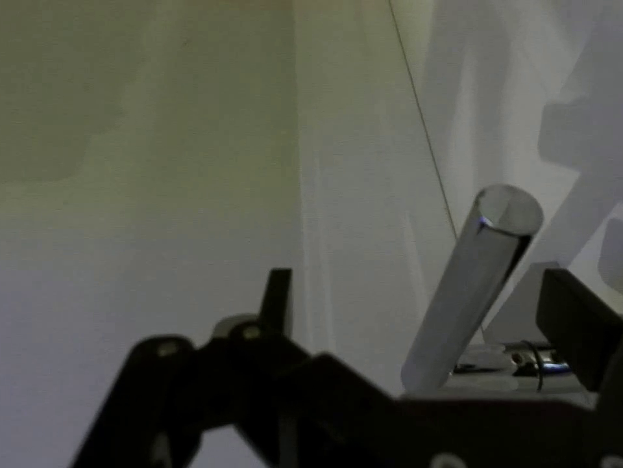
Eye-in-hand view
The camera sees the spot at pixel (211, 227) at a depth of 48.0 centimeters.
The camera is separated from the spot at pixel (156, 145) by 55.6 centimeters.
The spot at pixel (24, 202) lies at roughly 51.0 centimeters from the camera.
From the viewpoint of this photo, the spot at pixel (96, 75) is 63.6 centimeters away.
